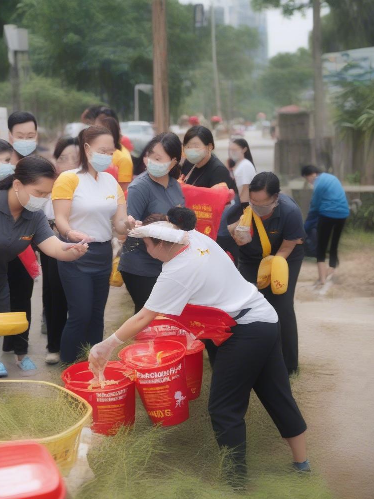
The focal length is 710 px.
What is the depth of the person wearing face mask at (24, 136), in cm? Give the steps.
Opposite edges: (15, 111), (19, 159)
True size ~ 35.8 cm
Apparent size = sqrt((19 - 15)**2 + (159 - 111)**2) = 48 px
Depth = focal length * true size / apparent size = 710 * 35.8 / 48 = 529.5 cm
